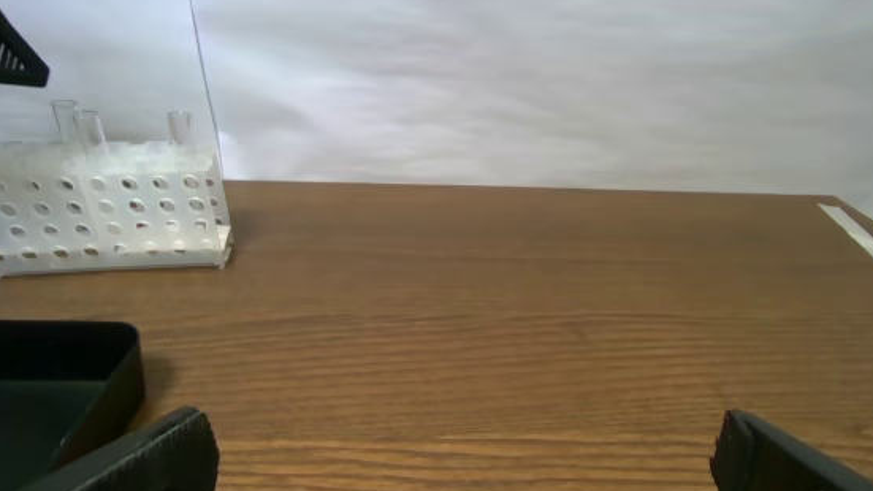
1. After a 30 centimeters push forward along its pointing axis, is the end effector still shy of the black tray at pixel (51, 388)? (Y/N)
N
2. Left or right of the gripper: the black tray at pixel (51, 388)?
Left, that's it.
